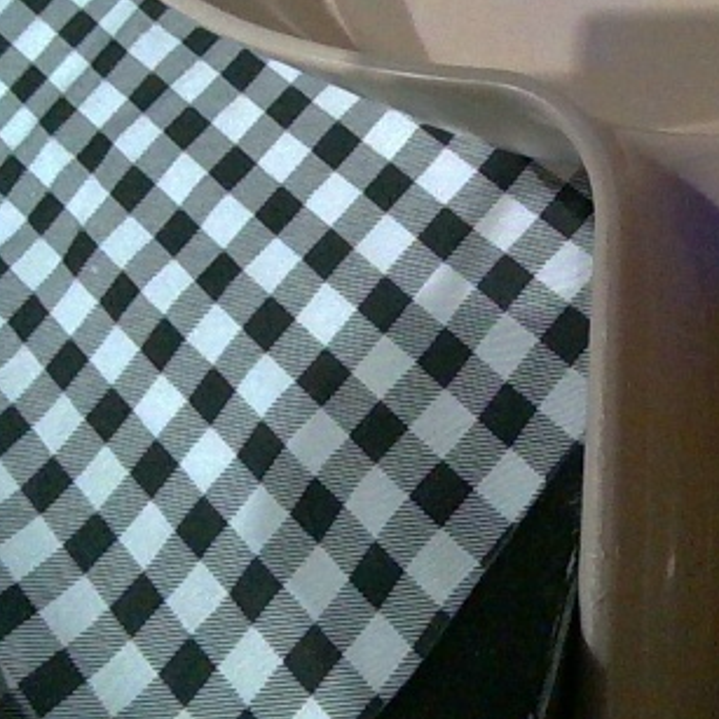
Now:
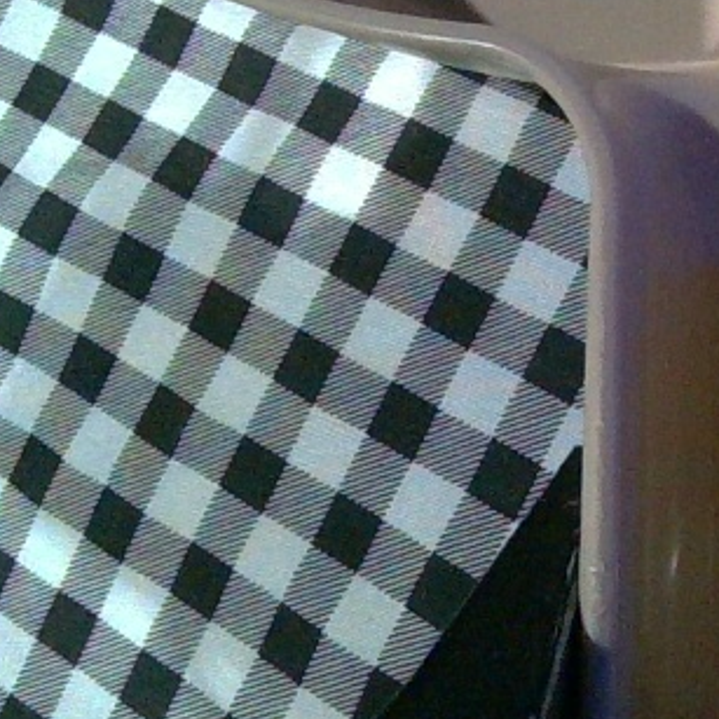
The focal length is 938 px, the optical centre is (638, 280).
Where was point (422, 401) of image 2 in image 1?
[405, 291]
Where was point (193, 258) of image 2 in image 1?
[274, 169]
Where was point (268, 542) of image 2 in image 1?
[268, 373]
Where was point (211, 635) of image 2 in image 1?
[208, 434]
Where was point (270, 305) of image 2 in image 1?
[318, 209]
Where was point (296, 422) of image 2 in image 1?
[312, 292]
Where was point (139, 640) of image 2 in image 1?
[155, 430]
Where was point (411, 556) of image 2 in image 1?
[366, 398]
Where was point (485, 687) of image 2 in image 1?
on the gripper
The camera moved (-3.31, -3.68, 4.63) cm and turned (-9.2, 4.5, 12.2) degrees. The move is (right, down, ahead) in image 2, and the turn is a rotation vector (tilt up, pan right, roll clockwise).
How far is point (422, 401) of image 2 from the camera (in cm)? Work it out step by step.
Match in image 1: (405, 291)
Lens distortion: small
Corrected for the turn = (405, 291) rotated by (9.2, -4.5, -12.2) degrees = (315, 198)
Shift in y = 198 - 401 = -203 px
Pixels from centre = 198 - 280 = -82 px
Depth = (focal length · move down - pixels from centre · move ahead) / shift = (938 · (-3.68) - (-82) · 4.63) / (-203) = (-3451.84 - (-379.66)) / (-203) = -3072.18 / (-203) = 15.1 cm
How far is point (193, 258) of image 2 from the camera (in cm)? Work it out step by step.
Match in image 1: (274, 169)
Lens distortion: small
Corrected for the turn = (274, 169) rotated by (9.2, -4.5, -12.2) degrees = (143, 100)
Shift in y = 100 - 258 = -158 px
Pixels from centre = 100 - 280 = -180 px
Depth = (focal length · move down - pixels from centre · move ahead) / shift = (938 · (-3.68) - (-180) · 4.63) / (-158) = (-3451.84 - (-833.4)) / (-158) = -2618.44 / (-158) = 16.6 cm
